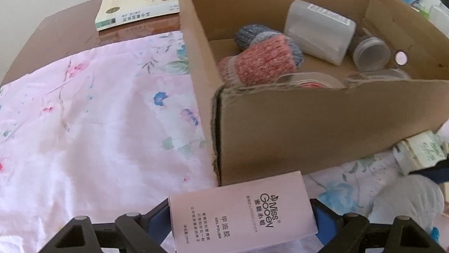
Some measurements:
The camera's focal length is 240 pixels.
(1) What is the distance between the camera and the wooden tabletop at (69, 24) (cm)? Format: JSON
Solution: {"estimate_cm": 34.5}
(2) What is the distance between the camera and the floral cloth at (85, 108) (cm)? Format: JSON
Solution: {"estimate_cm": 21.8}
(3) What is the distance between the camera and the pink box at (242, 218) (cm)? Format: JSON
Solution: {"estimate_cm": 12.5}
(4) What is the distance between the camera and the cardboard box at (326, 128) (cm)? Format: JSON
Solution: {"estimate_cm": 13.2}
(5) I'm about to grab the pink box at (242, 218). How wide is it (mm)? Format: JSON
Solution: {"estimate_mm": 37}
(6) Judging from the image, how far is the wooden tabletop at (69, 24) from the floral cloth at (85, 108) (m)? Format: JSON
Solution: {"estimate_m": 0.300}
